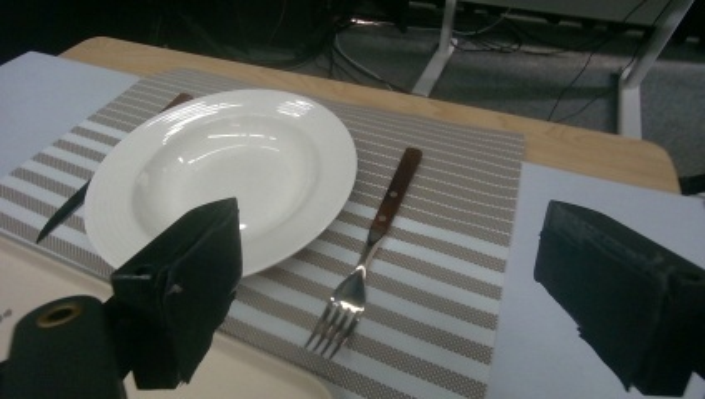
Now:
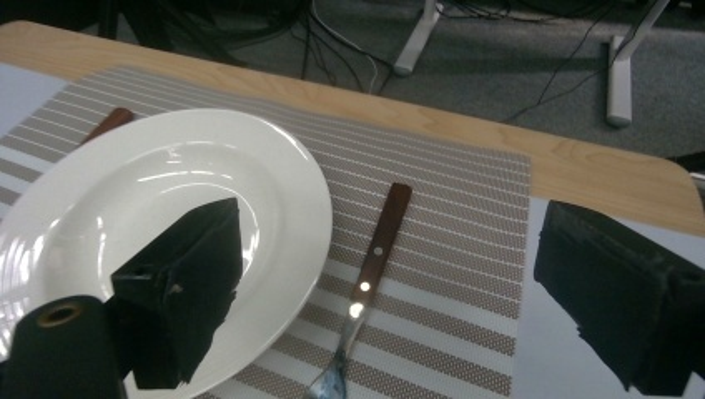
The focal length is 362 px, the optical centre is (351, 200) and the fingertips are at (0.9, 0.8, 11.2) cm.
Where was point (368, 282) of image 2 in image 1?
[385, 216]
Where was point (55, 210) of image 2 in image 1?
[136, 162]
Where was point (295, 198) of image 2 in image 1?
[327, 151]
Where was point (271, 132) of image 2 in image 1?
[311, 107]
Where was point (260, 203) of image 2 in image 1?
[299, 157]
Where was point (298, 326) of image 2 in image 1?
[323, 246]
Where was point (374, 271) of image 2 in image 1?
[390, 210]
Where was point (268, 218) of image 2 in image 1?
[304, 167]
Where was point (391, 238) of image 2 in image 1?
[404, 188]
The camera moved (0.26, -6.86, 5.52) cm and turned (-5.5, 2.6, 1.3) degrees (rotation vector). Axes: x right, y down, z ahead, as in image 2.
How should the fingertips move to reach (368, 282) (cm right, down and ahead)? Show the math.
In image 1: (385, 216)
Lens distortion: small
Corrected for the turn = (385, 216) rotated by (5.5, -2.6, -1.3) degrees = (368, 181)
Shift in y = 181 - 282 = -101 px
Pixels from centre = 181 - 200 = -19 px
Depth = (focal length · move down - pixels from centre · move ahead) / shift = (362 · (-6.86) - (-19) · 5.52) / (-101) = (-2483.32 - (-104.88)) / (-101) = -2378.44 / (-101) = 23.5 cm
Right of the camera = (x - centre x) · depth / focal length = (368 - 351) · 23.5 / 362 = 1.1 cm
Down from the camera = (y - centre y) · depth / focal length = (282 - 200) · 23.5 / 362 = 5.3 cm
From the fingertips = (right, down, depth) - fingertips = (1.1, 5.3, 23.5) - (0.9, 0.8, 11.2) = (0.2, 4.5, 12.3) cm
Between the fingers? no
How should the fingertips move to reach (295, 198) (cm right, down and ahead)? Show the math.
In image 1: (327, 151)
Lens distortion: small
Corrected for the turn = (327, 151) rotated by (5.5, -2.6, -1.3) degrees = (308, 116)
Shift in y = 116 - 198 = -82 px
Pixels from centre = 116 - 200 = -84 px
Depth = (focal length · move down - pixels from centre · move ahead) / shift = (362 · (-6.86) - (-84) · 5.52) / (-82) = (-2483.32 - (-463.68)) / (-82) = -2019.64 / (-82) = 24.6 cm
Right of the camera = (x - centre x) · depth / focal length = (295 - 351) · 24.6 / 362 = -3.8 cm
Down from the camera = (y - centre y) · depth / focal length = (198 - 200) · 24.6 / 362 = -0.1 cm
From the fingertips = (right, down, depth) - fingertips = (-3.8, -0.1, 24.6) - (0.9, 0.8, 11.2) = (-4.7, -0.9, 13.4) cm
Between the fingers? no
